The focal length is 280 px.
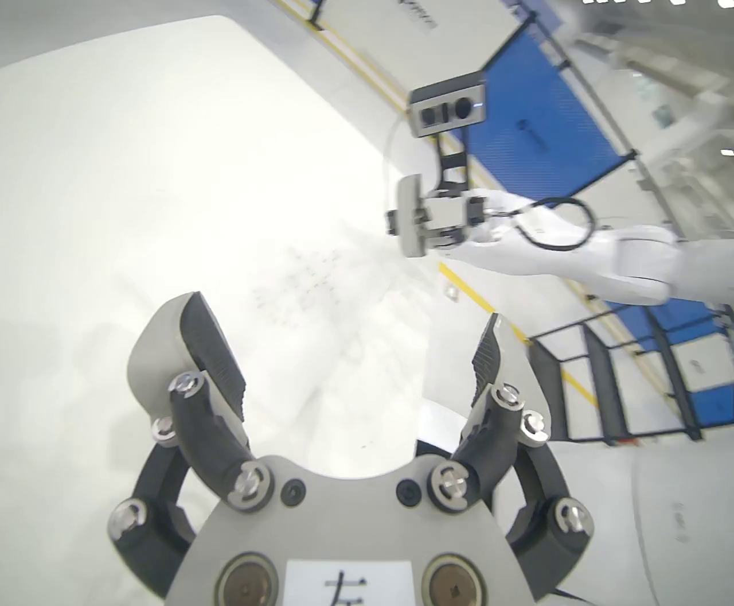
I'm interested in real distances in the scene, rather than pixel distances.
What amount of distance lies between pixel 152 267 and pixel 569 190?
138.81 inches

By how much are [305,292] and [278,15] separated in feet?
9.416

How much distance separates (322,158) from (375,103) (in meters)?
2.461

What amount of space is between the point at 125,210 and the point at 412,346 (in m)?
0.369

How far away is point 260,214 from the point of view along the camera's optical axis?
0.330 m

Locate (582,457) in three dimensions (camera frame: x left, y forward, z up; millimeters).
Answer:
(-311, 357, -213)

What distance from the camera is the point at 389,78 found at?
2452mm

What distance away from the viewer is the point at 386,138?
7.348 feet

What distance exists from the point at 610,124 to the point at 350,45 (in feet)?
7.818

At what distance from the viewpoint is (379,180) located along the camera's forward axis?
0.534m

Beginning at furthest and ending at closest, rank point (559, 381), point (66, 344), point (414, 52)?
point (414, 52)
point (559, 381)
point (66, 344)

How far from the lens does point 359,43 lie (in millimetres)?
2315

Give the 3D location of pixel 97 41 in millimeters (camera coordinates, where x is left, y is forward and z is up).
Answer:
(313, 283, 314)

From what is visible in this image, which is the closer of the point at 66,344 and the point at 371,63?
the point at 66,344

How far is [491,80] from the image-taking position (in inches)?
87.22

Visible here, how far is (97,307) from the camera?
20.5cm

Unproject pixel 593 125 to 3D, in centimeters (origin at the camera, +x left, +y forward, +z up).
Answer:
(-203.9, 219.5, 153.4)

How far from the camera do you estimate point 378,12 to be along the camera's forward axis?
6.911 ft

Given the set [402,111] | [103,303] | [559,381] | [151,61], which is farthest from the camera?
[402,111]

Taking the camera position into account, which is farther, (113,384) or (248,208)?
(248,208)

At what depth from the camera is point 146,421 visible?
7.78 inches

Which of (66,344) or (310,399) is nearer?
(66,344)

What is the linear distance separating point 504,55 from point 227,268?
2.965m
